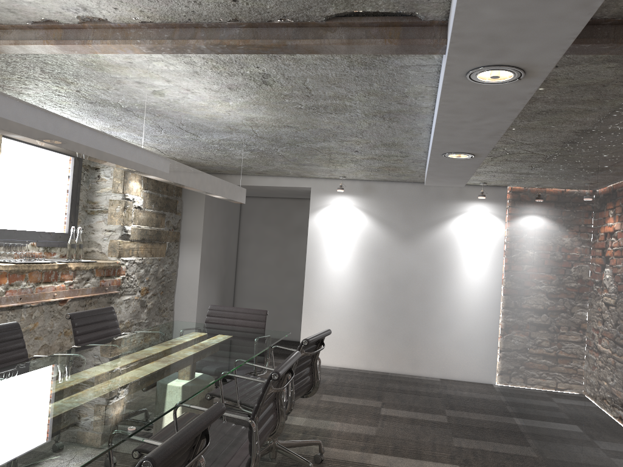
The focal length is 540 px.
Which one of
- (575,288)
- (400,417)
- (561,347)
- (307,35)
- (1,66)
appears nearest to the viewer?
(307,35)

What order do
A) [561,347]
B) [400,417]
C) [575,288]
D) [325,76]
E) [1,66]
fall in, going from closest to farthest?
[325,76]
[1,66]
[575,288]
[561,347]
[400,417]

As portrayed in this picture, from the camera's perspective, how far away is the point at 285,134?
13.0 feet

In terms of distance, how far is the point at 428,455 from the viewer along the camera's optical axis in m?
3.61

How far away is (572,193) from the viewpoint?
11.2 feet

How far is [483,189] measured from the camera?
592cm

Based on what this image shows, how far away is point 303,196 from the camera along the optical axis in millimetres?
7435

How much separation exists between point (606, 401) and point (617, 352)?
278 millimetres

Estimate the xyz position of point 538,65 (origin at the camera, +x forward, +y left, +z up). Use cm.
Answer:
(185, -78, 58)

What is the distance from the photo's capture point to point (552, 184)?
395 cm

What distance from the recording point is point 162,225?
6.08 metres

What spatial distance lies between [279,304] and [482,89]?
19.3 ft

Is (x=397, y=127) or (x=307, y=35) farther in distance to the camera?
(x=397, y=127)

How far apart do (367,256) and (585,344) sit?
10.8 ft

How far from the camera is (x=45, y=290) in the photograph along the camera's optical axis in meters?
4.17

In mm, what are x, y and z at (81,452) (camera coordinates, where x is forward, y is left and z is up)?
(1527, 650, -621)

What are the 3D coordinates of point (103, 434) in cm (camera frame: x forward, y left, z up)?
(168, 65, -63)

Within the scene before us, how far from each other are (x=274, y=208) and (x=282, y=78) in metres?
5.16

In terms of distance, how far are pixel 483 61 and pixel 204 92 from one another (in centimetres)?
164

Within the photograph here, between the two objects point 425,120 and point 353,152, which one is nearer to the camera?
point 425,120

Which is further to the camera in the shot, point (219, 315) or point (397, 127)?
point (219, 315)

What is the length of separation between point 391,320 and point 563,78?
4.05 meters

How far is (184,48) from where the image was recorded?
2.06 meters
